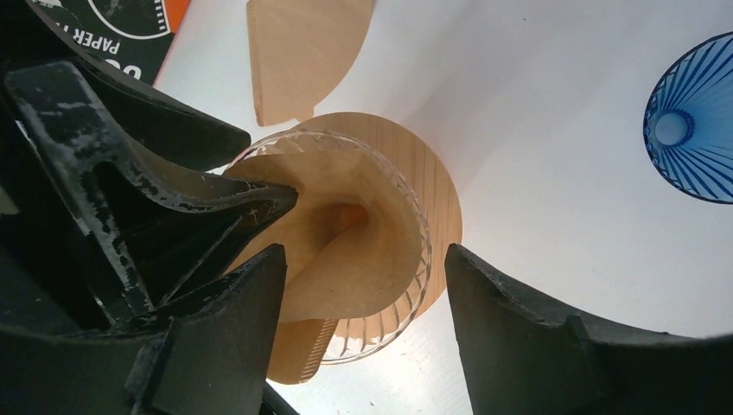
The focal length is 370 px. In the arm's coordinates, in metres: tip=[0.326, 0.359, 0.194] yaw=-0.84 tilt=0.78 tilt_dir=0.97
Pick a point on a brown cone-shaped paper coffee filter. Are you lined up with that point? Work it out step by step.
Brown cone-shaped paper coffee filter: at (306, 32)
Where the gripper would land, going straight down: (380, 234)
Gap right in the picture ~ -0.099 m
Gap up in the picture ~ 0.146 m
Picture right, in the arm's axes = (cos(yaw), sin(yaw)) = (cos(-0.84), sin(-0.84)) = (0.667, -0.745)
Picture up, in the arm's axes = (-sin(yaw), cos(yaw)) = (0.745, 0.667)
Move = gap right * picture right + gap up * picture up = -0.099 * (0.667, -0.745) + 0.146 * (0.745, 0.667) = (0.043, 0.171) m
Target = tip + move = (0.326, 0.359) + (0.043, 0.171) = (0.369, 0.530) m
Length of the move = sqrt(0.043**2 + 0.171**2) = 0.176 m
Lined up (within 0.02 m)? 0.176 >= 0.02, so no
